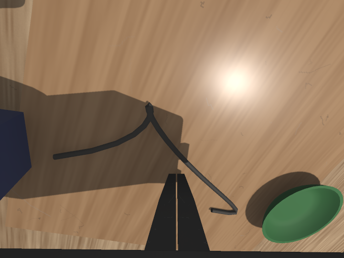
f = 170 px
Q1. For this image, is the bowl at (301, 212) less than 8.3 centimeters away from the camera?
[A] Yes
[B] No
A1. [B]

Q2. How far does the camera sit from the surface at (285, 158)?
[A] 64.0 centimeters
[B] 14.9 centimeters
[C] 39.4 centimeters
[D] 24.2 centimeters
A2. [B]

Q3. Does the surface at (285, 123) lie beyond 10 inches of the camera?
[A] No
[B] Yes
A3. [A]

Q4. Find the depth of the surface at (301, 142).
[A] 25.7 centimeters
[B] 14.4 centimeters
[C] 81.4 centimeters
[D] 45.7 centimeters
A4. [B]

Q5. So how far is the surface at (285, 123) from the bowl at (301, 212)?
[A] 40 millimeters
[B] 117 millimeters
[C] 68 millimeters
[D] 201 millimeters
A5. [B]

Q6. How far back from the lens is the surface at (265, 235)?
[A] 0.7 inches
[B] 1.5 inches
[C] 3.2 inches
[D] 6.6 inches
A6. [D]

